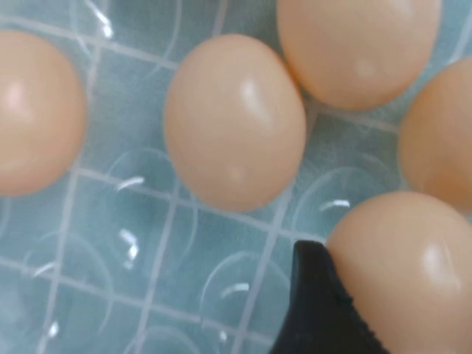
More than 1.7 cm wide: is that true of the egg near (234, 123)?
Yes.
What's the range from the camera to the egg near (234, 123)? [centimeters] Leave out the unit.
11.5
